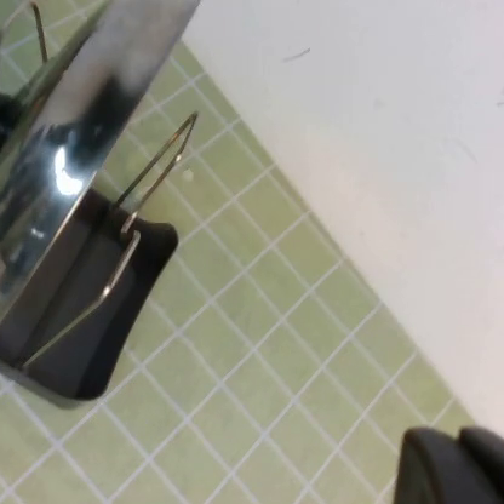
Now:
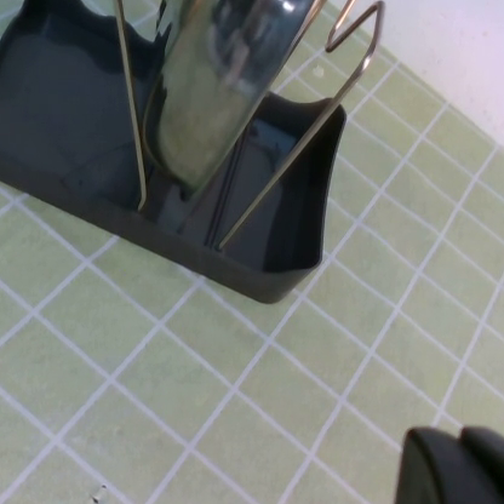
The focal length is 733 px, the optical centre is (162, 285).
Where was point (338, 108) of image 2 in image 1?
[171, 237]
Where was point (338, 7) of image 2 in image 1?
[229, 103]
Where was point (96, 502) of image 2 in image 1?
out of view
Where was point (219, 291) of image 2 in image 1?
[23, 397]
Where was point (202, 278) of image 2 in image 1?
[12, 383]
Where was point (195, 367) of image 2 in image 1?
out of view
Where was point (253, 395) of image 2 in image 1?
[27, 495]
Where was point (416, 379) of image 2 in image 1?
[182, 486]
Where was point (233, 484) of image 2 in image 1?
out of view
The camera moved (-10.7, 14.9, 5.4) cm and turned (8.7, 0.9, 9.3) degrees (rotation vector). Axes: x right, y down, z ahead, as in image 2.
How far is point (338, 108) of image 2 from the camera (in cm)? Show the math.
Match in image 1: (171, 237)
Lens distortion: small
With the camera's turn undone = (171, 237) rotated by (-8.7, -0.9, -9.3) degrees = (161, 348)
Shift in y = 348 - 108 = 240 px
Pixels from centre = 348 - 285 = 63 px
Depth = (focal length * move down - pixels from centre * move ahead) / shift = (733 * 14.9 - 63 * 5.4) / 240 = (10921.7 - 340.2) / 240 = 10581.5 / 240 = 44.1 cm
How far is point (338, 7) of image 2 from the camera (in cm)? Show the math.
Match in image 1: (229, 103)
Lens distortion: small
With the camera's turn undone = (229, 103) rotated by (-8.7, -0.9, -9.3) degrees = (195, 210)
Shift in y = 210 - 7 = 203 px
Pixels from centre = 210 - 285 = -75 px
Depth = (focal length * move down - pixels from centre * move ahead) / shift = (733 * 14.9 - (-75) * 5.4) / 203 = (10921.7 - (-405)) / 203 = 11326.7 / 203 = 55.8 cm
